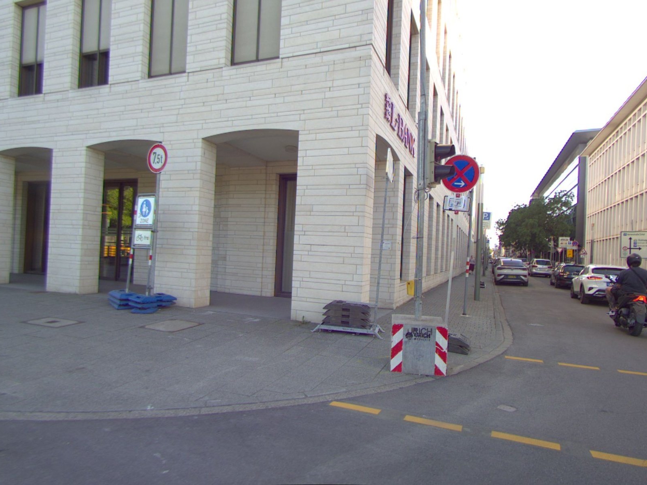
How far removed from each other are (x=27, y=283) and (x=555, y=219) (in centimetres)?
7139

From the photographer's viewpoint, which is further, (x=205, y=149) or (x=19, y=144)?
(x=19, y=144)

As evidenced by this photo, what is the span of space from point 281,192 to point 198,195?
3244 mm

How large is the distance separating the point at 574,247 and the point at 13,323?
5387 centimetres

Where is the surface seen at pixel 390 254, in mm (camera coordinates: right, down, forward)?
(1677, 299, 10030)

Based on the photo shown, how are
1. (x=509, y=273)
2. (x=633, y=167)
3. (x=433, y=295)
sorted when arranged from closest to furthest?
(x=433, y=295) < (x=509, y=273) < (x=633, y=167)

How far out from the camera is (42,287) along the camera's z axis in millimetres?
10808

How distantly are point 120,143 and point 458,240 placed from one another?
29.2 m

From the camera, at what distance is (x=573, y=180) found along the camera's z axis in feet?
232

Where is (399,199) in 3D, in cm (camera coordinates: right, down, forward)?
(197, -107, 1039)

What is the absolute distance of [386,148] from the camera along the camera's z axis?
247 inches

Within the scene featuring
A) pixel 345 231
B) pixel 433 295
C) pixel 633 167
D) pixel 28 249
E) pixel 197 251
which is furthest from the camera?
pixel 633 167

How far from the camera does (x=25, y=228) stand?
1538cm

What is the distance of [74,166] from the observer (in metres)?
10.2

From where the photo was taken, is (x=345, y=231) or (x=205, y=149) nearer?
(x=345, y=231)

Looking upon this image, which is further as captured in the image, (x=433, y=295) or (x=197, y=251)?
(x=433, y=295)

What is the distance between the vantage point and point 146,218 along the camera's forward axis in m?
8.58

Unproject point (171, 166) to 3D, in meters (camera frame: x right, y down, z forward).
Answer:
(-3.43, -1.65, 8.99)

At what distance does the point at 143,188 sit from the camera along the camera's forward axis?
514 inches

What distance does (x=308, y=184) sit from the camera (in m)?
7.82

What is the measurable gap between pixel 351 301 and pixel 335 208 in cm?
173

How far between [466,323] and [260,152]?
6.64 metres

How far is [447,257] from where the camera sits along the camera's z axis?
2514 centimetres
